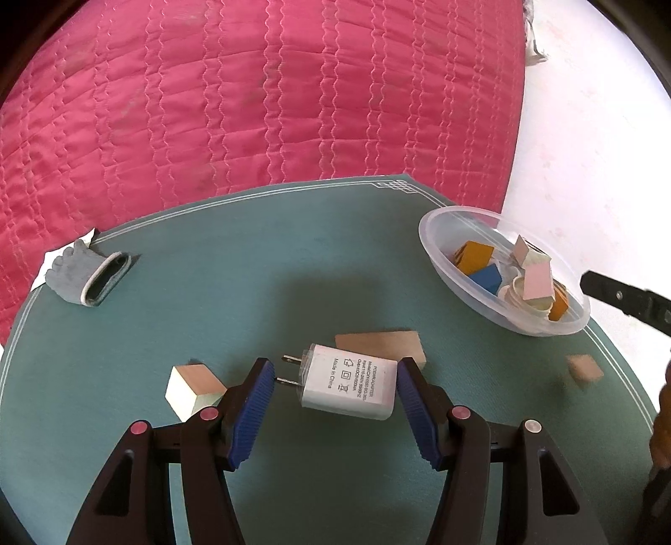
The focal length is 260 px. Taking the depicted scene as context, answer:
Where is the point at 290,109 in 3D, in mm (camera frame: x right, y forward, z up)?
(-81, 355, 319)

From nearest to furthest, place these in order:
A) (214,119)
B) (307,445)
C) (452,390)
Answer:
(307,445) < (452,390) < (214,119)

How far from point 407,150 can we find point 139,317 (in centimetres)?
56.7

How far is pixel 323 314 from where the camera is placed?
208mm

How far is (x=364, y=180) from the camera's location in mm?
463

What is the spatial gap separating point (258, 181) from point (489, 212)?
0.383m

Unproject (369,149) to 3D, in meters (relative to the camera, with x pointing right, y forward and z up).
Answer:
(0.065, 0.462, 0.295)

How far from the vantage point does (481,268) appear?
0.786 ft

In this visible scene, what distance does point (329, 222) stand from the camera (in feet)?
1.056

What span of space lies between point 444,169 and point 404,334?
559 mm

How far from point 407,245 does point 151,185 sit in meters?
0.417

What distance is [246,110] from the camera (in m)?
0.328

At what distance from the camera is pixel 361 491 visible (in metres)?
0.111

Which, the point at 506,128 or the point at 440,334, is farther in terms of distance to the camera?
the point at 506,128

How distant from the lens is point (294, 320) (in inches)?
7.91

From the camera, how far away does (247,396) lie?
83 mm

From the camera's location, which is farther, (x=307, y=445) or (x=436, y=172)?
(x=436, y=172)

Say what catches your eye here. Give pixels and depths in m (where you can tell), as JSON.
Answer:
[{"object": "teal mat", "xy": [260, 260], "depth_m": 0.257}, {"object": "pink quilt", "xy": [252, 92], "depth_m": 0.310}, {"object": "clear bowl", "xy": [436, 235]}]
